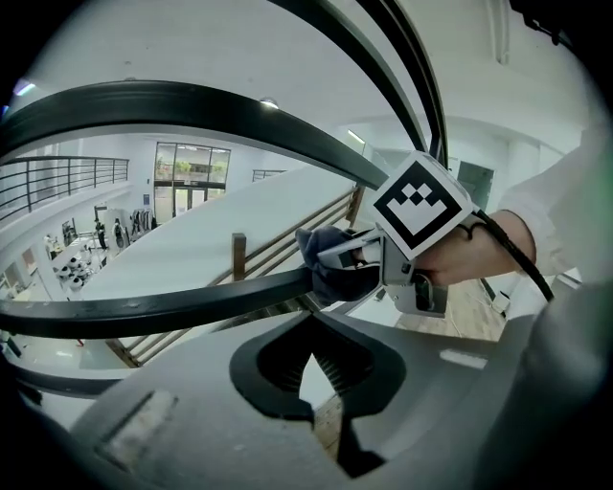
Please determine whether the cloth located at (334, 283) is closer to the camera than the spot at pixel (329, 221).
yes
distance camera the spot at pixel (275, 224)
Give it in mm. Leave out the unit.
1785
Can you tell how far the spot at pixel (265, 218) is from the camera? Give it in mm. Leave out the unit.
1684
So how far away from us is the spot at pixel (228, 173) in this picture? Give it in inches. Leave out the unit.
240.2
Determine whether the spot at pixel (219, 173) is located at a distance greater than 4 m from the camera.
yes
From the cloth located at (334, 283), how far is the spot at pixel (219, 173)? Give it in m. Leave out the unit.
7.899
